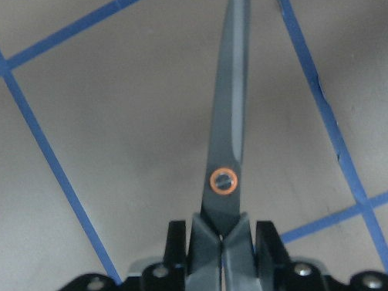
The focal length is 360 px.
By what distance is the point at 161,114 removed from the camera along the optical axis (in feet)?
1.030

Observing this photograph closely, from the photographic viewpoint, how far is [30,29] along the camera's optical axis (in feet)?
1.022

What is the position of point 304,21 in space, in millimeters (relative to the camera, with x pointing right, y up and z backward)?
(89, 99, -291)

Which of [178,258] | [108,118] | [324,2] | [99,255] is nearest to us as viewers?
[178,258]

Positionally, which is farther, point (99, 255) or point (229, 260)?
point (99, 255)

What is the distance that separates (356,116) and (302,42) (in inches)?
3.02

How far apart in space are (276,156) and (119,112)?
0.142m

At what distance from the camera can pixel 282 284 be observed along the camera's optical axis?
0.104 meters

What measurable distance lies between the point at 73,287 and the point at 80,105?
241mm

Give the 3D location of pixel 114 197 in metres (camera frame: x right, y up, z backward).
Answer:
(-0.073, -0.048, -0.332)

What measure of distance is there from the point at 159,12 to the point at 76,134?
0.128 meters

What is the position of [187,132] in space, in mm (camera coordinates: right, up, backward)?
(-6, 11, -315)

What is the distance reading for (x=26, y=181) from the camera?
1.105 ft

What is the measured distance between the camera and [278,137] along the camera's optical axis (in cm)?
30.9

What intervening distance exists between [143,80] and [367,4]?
0.620 ft

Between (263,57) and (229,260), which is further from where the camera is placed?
(263,57)

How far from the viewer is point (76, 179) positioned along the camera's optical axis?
0.332m

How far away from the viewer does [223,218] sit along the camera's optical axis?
0.142 meters

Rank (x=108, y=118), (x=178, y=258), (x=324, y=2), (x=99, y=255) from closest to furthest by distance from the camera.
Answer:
(x=178, y=258), (x=324, y=2), (x=108, y=118), (x=99, y=255)

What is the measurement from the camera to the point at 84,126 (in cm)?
32.3

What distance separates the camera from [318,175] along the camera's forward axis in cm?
31.1

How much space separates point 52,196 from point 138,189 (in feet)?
0.272

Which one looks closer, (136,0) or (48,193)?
(136,0)
